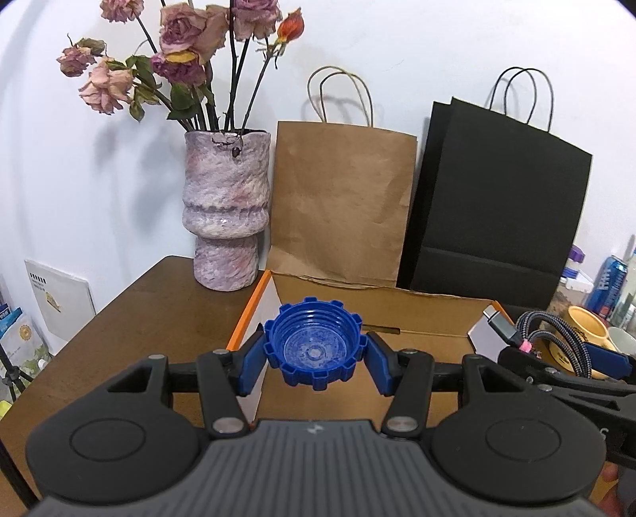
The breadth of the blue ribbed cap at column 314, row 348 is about 50 millimeters.
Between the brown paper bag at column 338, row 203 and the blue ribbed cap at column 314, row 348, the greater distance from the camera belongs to the brown paper bag.
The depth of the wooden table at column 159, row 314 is 375 millimeters.
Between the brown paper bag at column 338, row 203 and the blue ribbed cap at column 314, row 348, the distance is 296 millimeters.
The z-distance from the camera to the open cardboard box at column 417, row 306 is 388 millimeters.
